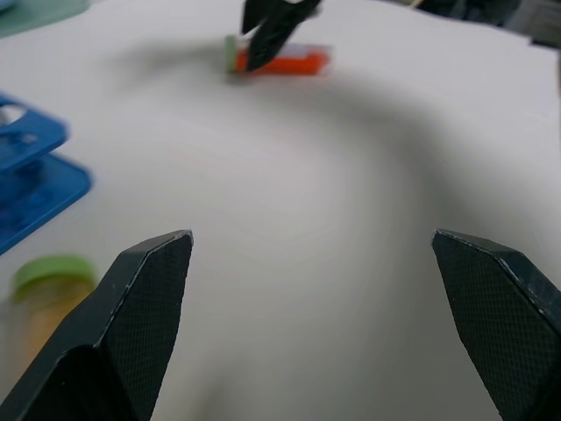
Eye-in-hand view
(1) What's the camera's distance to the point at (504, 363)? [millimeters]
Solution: About 69 mm.
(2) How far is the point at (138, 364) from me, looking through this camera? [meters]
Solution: That's 0.065 m.
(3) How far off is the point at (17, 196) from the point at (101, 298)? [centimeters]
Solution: My estimate is 20.0 cm.
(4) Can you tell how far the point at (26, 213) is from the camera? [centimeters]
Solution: About 20.6 cm.
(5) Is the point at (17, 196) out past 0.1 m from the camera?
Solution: yes
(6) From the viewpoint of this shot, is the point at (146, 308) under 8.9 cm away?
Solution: yes
